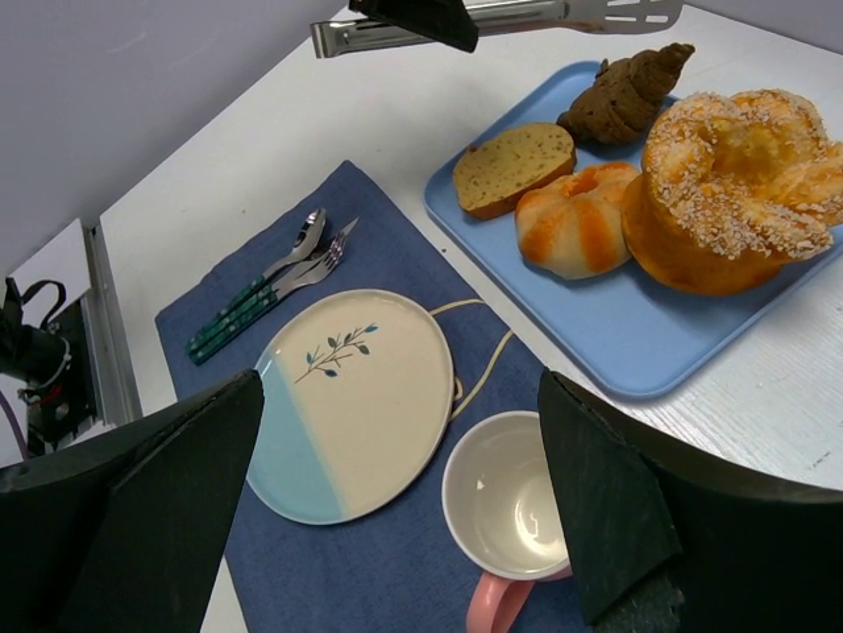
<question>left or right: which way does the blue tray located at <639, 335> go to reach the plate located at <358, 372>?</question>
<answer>left</answer>
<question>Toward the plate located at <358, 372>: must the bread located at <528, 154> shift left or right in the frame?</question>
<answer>left</answer>
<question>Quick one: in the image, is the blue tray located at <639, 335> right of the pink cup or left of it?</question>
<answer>right</answer>
